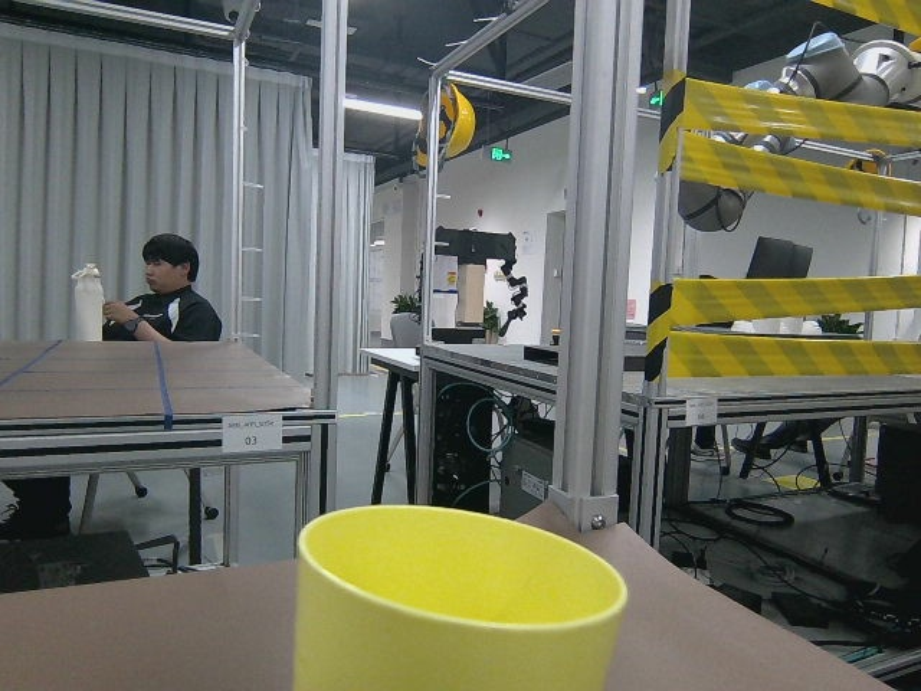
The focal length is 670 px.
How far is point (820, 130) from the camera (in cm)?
140.5
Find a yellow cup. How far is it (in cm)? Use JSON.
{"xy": [371, 598], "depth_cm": 16.3}
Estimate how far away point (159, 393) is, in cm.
105.7
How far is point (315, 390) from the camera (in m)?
0.983
